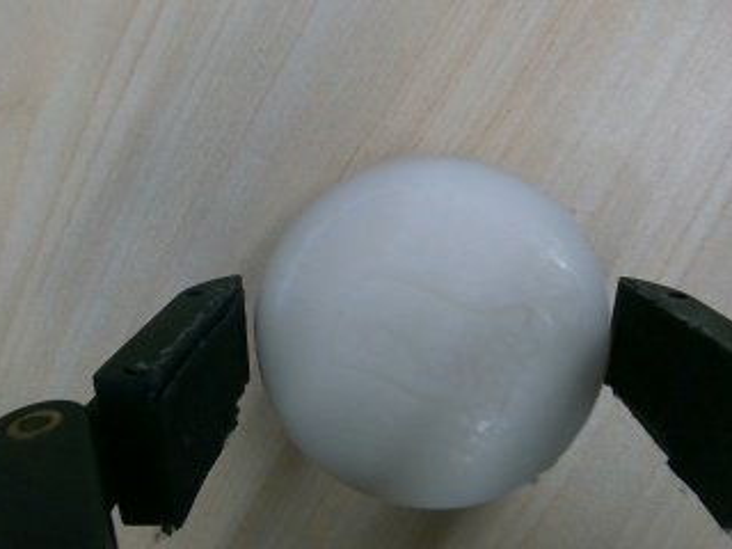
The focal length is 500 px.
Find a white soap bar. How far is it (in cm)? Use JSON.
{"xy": [433, 314], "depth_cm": 7.4}
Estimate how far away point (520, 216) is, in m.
0.077
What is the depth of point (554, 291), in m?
0.076
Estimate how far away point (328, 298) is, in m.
0.076
